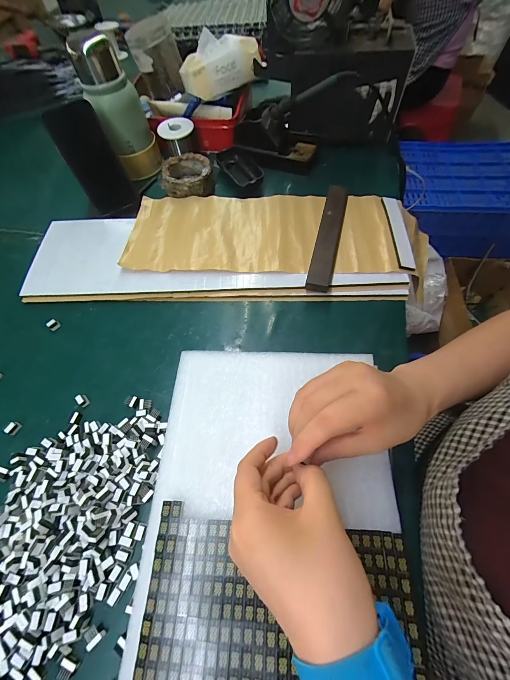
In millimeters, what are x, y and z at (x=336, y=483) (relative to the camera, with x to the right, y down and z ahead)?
(71, 125, 248)

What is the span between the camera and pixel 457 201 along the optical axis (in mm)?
922

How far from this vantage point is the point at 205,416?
11.07 inches

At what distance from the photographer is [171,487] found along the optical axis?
9.94 inches

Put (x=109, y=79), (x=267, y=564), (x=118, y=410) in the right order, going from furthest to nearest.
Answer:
(x=109, y=79)
(x=118, y=410)
(x=267, y=564)

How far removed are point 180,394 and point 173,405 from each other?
0.042 ft

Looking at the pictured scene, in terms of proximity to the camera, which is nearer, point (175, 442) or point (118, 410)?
point (175, 442)

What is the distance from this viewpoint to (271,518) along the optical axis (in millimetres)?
169

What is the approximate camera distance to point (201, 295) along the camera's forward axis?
40.1 centimetres

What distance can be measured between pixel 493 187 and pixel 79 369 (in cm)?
129.7

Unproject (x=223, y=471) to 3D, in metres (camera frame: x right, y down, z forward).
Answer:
(-0.029, 0.119, 0.258)

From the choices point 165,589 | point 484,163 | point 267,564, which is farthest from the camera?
point 484,163

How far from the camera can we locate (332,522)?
0.17 m

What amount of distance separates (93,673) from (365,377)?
323 millimetres

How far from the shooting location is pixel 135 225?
0.45 metres

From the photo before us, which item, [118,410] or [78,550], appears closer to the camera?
[78,550]

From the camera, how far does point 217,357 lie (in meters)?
0.31

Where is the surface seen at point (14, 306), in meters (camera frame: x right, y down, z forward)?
(-0.344, -0.048, 0.408)

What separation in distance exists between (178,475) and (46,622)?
0.519ft

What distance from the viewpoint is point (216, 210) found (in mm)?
457

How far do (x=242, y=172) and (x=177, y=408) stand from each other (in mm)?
450

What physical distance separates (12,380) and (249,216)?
402mm

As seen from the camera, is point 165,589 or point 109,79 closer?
point 165,589
